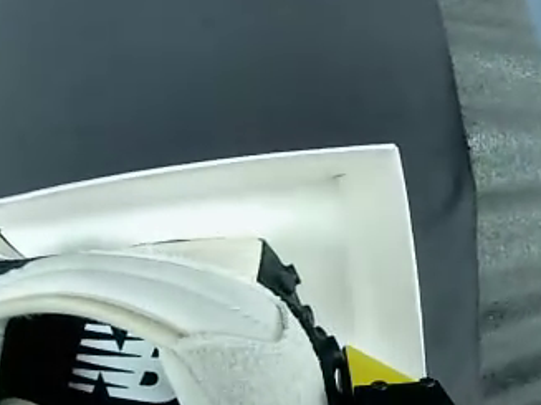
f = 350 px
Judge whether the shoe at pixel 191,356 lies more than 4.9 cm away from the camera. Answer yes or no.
yes

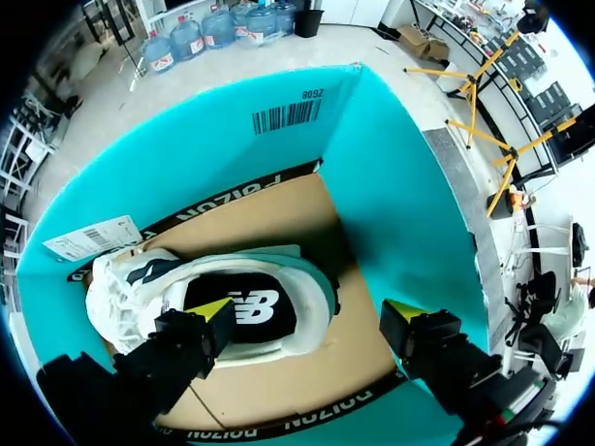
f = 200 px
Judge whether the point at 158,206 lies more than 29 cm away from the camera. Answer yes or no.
no

